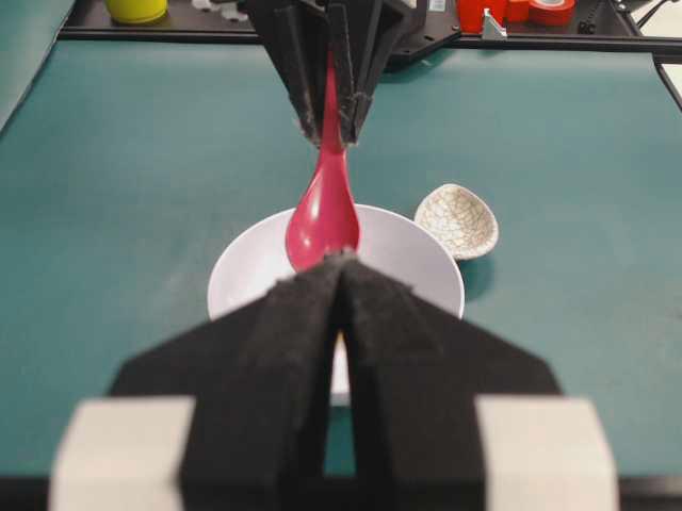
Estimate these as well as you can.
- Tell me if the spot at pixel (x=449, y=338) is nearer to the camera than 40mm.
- Nope.
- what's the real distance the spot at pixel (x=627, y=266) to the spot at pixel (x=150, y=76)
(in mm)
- I'd say 497mm.
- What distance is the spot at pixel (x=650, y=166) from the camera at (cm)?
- Looks like 59.4cm.
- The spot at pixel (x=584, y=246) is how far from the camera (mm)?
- Roughly 521mm.
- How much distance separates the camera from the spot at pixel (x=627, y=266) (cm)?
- Roughly 50.5cm from the viewpoint.
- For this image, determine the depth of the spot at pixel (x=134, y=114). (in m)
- 0.657m or so.
